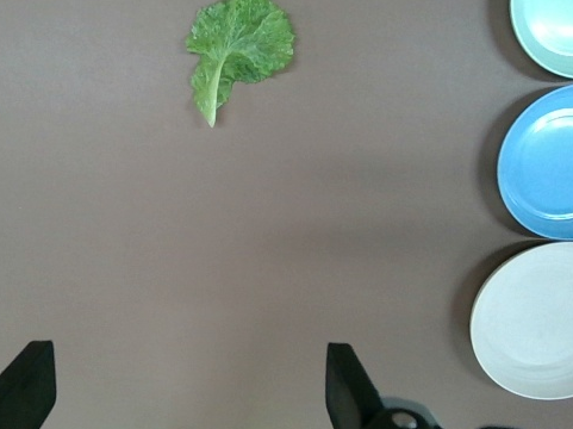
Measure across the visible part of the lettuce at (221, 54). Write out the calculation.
Actual size: about 13.7 cm
Edges: (191, 80), (278, 8)
Size in pixels = sqrt((278 - 191)^2 + (80 - 8)^2) = 113 px
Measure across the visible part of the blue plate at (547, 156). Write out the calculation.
Actual size: about 18.1 cm
Edges: (546, 94), (546, 236)
Size in pixels = 236 - 94 = 142 px
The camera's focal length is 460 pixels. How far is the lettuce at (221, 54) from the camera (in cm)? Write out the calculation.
Depth = focal length * actual size / size in pixels = 460 * 13.7 / 113 = 55.8 cm
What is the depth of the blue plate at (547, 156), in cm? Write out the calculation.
Depth = focal length * actual size / size in pixels = 460 * 18.1 / 142 = 58.6 cm
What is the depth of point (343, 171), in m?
0.608
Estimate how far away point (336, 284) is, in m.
0.638
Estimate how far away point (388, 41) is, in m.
0.575
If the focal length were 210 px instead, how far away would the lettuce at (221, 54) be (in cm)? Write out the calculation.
Depth = focal length * actual size / size in pixels = 210 * 13.7 / 113 = 25.5 cm
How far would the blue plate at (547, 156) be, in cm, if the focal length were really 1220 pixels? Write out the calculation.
Depth = focal length * actual size / size in pixels = 1220 * 18.1 / 142 = 155.5 cm
